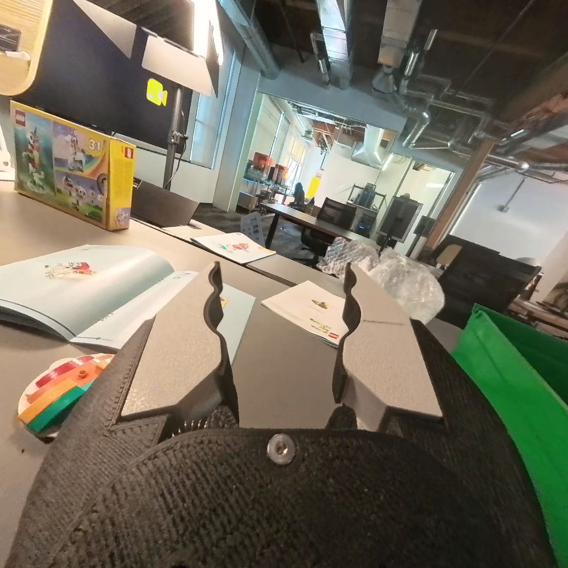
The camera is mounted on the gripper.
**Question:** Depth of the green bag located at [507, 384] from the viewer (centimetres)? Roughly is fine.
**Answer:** About 19 centimetres

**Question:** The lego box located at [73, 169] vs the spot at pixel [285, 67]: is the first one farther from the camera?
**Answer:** No

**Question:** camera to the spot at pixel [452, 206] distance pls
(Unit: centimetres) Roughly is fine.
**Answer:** About 425 centimetres

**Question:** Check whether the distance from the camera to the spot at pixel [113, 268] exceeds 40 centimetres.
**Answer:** No

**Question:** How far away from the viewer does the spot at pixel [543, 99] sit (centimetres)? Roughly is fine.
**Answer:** About 293 centimetres

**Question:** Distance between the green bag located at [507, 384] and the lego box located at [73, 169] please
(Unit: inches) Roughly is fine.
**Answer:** About 24 inches

